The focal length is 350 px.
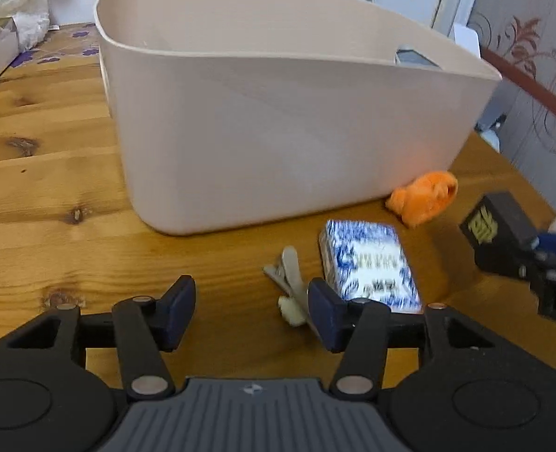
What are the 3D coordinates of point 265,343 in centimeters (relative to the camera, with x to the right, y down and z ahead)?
(-0.6, 6.1, 17.4)

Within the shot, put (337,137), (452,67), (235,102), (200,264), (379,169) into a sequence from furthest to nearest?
(452,67) > (379,169) > (200,264) > (337,137) > (235,102)

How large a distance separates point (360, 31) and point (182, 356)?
0.37 m

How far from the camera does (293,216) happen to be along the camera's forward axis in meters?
0.23

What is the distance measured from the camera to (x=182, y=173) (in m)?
0.16

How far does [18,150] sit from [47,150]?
0.03 m

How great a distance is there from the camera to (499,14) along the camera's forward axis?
63.0 centimetres

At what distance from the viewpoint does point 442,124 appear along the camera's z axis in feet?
0.70

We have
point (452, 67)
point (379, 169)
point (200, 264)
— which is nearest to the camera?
point (200, 264)

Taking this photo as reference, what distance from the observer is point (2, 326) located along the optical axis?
139 millimetres

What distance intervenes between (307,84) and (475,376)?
0.13 m

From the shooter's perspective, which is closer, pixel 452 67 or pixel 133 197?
pixel 133 197

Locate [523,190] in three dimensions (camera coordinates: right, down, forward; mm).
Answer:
(303, -37, 349)

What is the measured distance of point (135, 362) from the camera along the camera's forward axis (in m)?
0.07

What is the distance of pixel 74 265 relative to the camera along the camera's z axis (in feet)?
0.58

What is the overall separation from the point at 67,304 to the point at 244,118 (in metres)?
0.13

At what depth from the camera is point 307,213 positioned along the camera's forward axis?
0.23m

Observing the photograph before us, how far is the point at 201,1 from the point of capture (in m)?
0.26

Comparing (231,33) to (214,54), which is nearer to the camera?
(214,54)

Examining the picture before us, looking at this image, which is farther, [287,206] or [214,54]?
[287,206]

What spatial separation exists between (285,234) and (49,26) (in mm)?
565

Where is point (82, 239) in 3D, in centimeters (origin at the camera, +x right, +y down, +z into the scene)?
(-11.9, 1.0, 19.1)

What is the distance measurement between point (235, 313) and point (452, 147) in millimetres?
208
